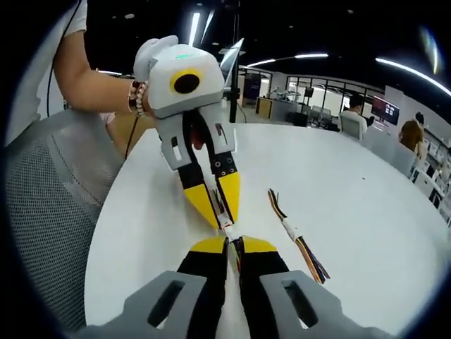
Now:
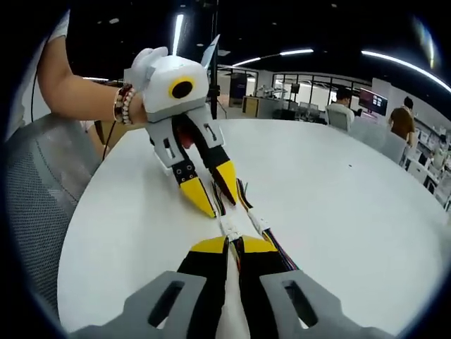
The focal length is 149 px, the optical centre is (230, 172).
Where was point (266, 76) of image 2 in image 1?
[280, 78]
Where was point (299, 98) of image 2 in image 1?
[312, 102]
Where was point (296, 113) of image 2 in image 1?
[308, 117]
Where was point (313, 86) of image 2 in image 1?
[327, 90]
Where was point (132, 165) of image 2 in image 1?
[160, 167]
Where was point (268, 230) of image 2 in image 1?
[300, 237]
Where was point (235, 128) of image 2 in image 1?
[256, 134]
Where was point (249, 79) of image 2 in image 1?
[263, 80]
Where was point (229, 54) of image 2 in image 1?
[244, 54]
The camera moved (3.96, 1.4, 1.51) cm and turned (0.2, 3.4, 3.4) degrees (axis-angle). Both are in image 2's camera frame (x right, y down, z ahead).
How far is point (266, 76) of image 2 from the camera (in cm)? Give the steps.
Same point in image 1: (280, 78)
Lens distortion: too large to triangulate
Estimated depth ≈ 515.4 cm
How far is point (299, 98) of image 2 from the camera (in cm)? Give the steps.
Same point in image 1: (312, 102)
Lens distortion: too large to triangulate
Estimated depth ≈ 484.0 cm
